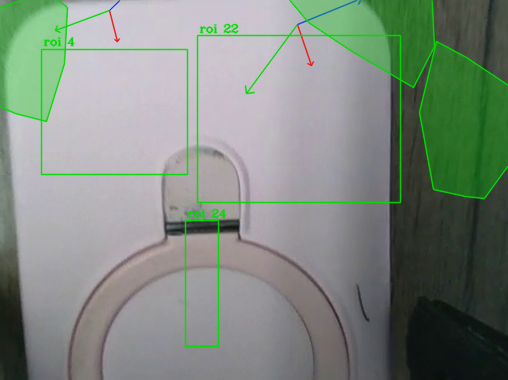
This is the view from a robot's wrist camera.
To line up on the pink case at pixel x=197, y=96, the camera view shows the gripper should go up.
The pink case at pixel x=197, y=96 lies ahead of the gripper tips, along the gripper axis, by 0.5 inches.
